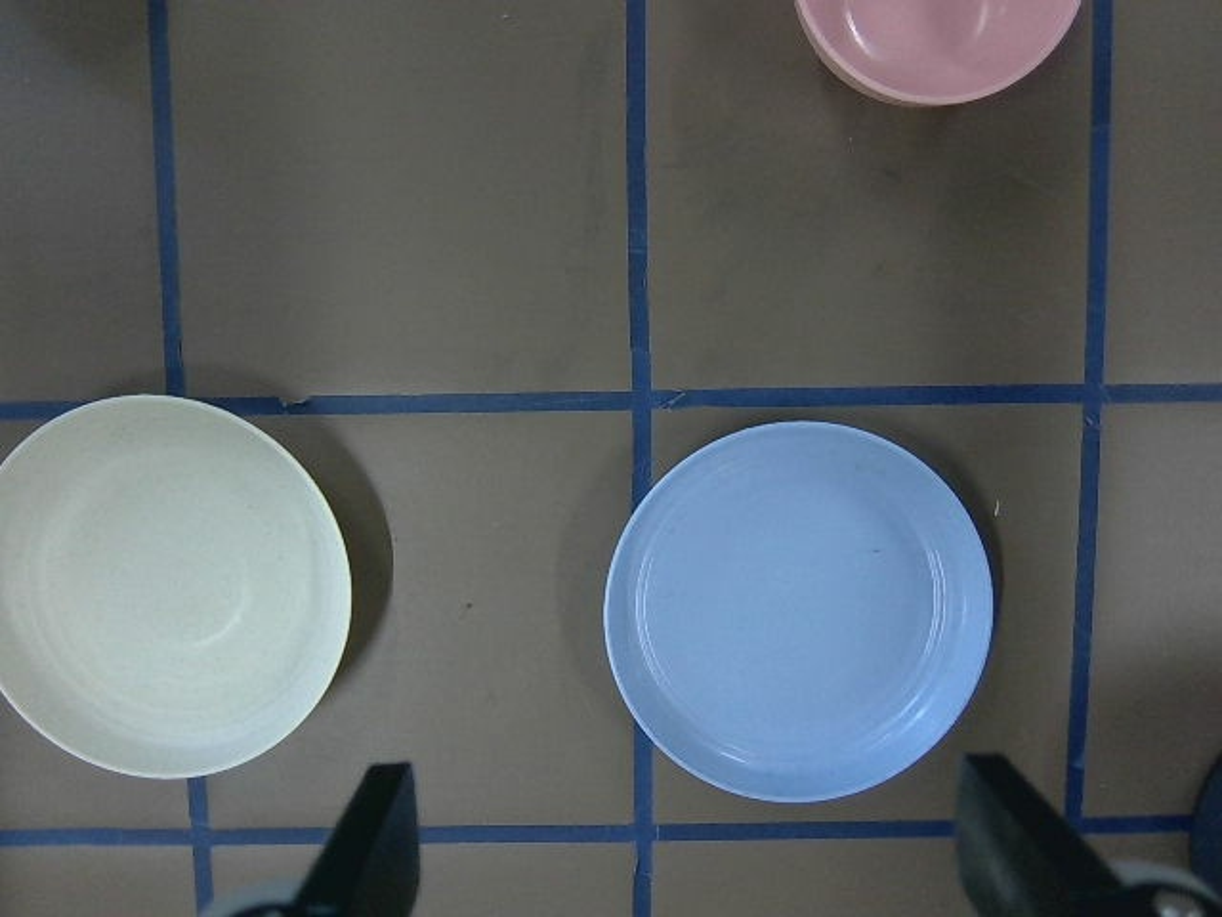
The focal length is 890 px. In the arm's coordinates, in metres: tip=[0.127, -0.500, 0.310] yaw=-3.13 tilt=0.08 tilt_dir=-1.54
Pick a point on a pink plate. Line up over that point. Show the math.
Pink plate: pixel (909, 52)
Going straight down, the gripper lands at: (641, 549)
Gap right in the picture ≈ 0.140 m
Gap up in the picture ≈ 0.249 m
Picture right, in the arm's axes = (cos(yaw), sin(yaw)) = (cos(-3.13), sin(-3.13)) = (-1.000, -0.012)
Picture up, in the arm's axes = (-sin(yaw), cos(yaw)) = (0.012, -1.000)
Move = gap right × picture right + gap up × picture up = 0.140 × (-1.000, -0.012) + 0.249 × (0.012, -1.000) = (-0.137, -0.251) m
Goal = tip + move = (0.127, -0.500) + (-0.137, -0.251) = (-0.010, -0.751) m
Length of the move = √((-0.137)² + (-0.251)²) = 0.286 m
Lined up before the move (within 0.02 m)? 0.286 ≥ 0.02, so no
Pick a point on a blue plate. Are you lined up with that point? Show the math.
Blue plate: pixel (799, 610)
Going straight down, the gripper lands at: (641, 549)
Gap right in the picture ≈ 0.085 m
Gap up in the picture ≈ -0.036 m
Picture right, in the arm's axes = (cos(yaw), sin(yaw)) = (cos(-3.13), sin(-3.13)) = (-1.000, -0.012)
Picture up, in the arm's axes = (-sin(yaw), cos(yaw)) = (0.012, -1.000)
Move = gap right × picture right + gap up × picture up = 0.085 × (-1.000, -0.012) + (-0.036) × (0.012, -1.000) = (-0.085, 0.035) m
Goal = tip + move = (0.127, -0.500) + (-0.085, 0.035) = (0.042, -0.465) m
Length of the move = √((-0.085)² + 0.035²) = 0.092 m
Lined up (within 0.02 m)? 0.092 ≥ 0.02, so no
